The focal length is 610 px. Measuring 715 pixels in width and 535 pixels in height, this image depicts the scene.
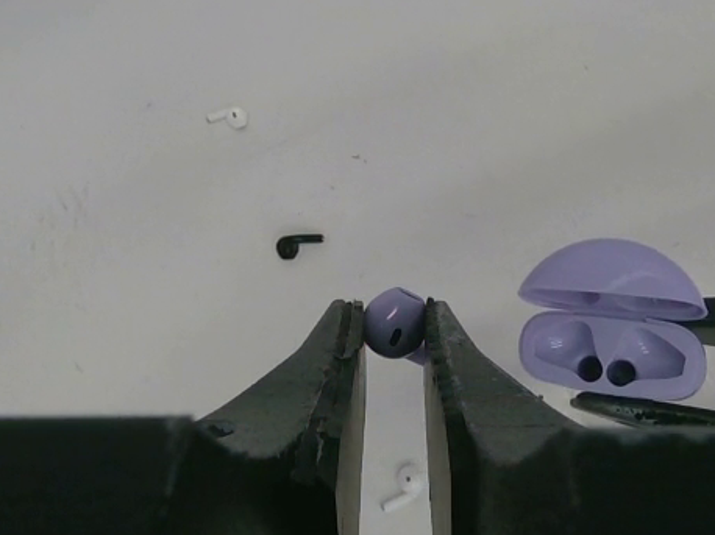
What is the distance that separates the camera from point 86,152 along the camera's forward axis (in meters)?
0.484

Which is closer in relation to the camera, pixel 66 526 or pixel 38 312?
pixel 66 526

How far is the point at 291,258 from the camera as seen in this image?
424 mm

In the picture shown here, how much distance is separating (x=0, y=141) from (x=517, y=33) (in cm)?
41.5

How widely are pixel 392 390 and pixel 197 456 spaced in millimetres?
360

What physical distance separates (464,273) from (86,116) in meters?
0.324

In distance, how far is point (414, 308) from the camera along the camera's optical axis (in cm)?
14.3

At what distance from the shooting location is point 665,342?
0.157 meters

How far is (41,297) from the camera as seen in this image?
466 millimetres

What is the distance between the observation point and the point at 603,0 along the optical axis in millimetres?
413

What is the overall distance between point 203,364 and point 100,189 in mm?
162

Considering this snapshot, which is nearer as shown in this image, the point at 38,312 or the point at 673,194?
the point at 673,194

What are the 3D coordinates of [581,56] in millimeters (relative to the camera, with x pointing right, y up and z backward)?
(155, 146, -409)

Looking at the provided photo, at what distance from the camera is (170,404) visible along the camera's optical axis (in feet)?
1.399

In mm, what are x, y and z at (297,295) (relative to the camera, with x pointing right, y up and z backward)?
(-40, -19, -421)

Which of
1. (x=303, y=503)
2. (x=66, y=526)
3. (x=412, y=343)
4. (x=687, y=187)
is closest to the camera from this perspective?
(x=66, y=526)

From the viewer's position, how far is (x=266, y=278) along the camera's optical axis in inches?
16.87

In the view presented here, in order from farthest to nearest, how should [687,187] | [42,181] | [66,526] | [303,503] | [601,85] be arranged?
[42,181] → [601,85] → [687,187] → [303,503] → [66,526]

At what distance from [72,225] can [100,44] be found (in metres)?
0.153

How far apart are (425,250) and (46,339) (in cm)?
28.3

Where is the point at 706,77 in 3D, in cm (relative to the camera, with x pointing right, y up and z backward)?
(23.3, 12.7, -38.6)

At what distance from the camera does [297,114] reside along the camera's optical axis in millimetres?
449

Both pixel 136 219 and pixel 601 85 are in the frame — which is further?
pixel 136 219
